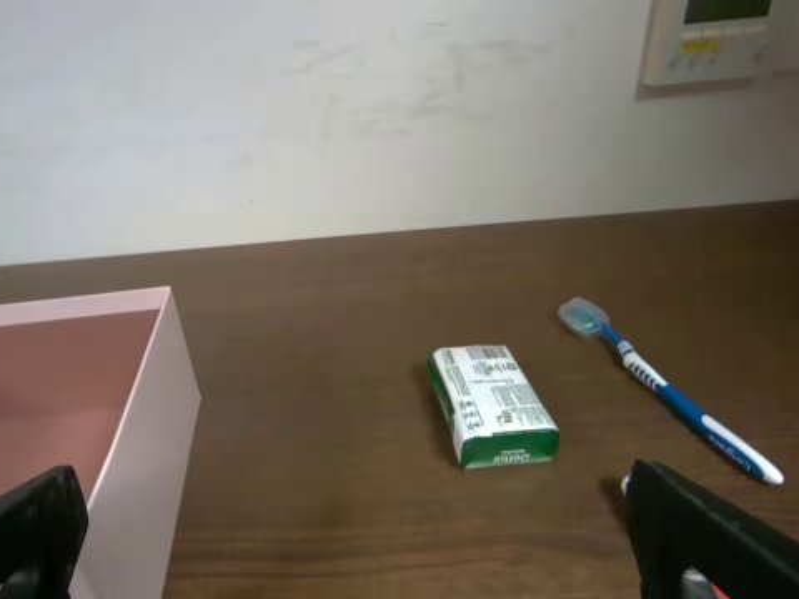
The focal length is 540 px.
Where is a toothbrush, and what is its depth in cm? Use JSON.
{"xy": [581, 315], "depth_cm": 42.4}
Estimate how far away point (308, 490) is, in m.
0.310
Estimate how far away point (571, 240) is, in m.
0.575
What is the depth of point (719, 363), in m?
0.380
